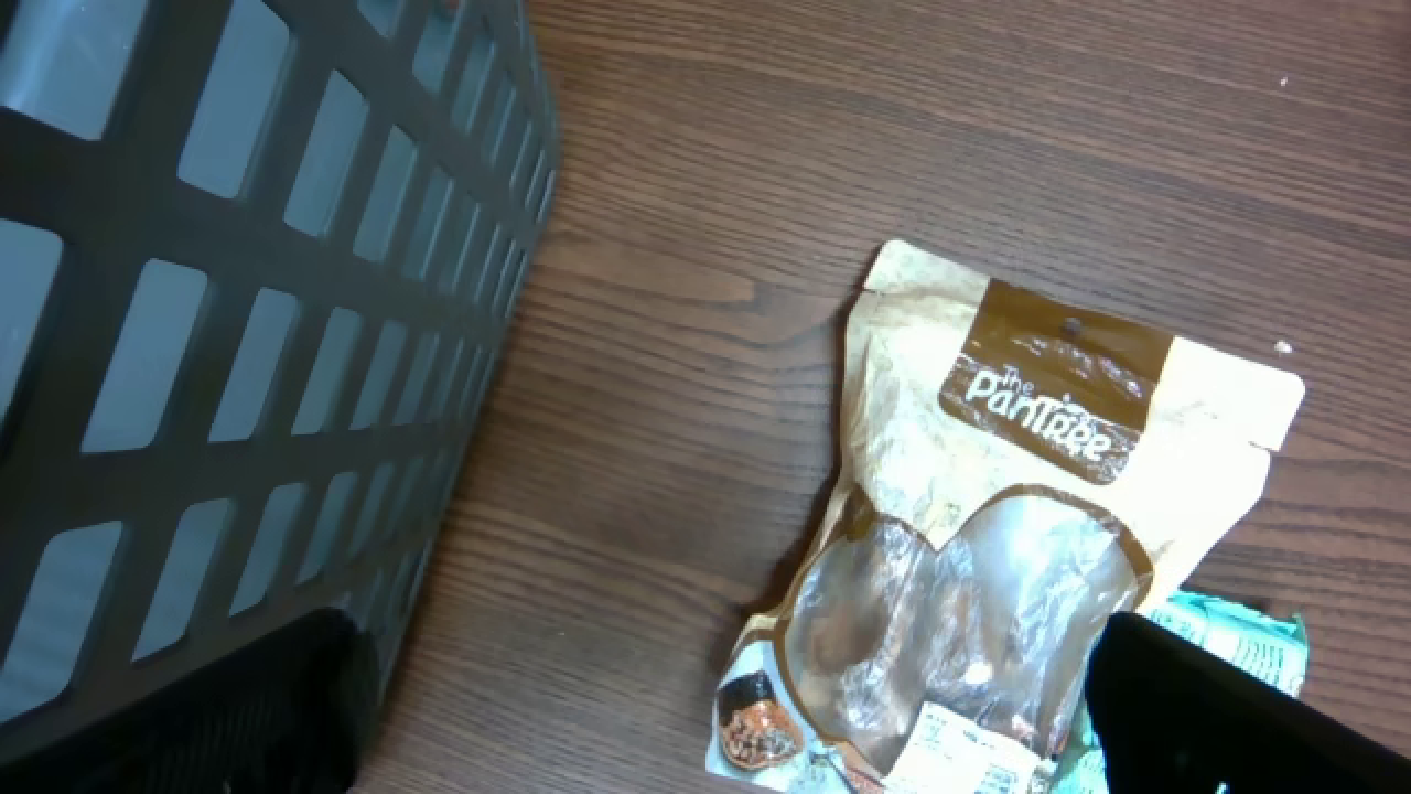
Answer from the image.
estimated depth of the label seen at 1054,373: 262 mm
width of the label seen at 1054,373: 69 mm
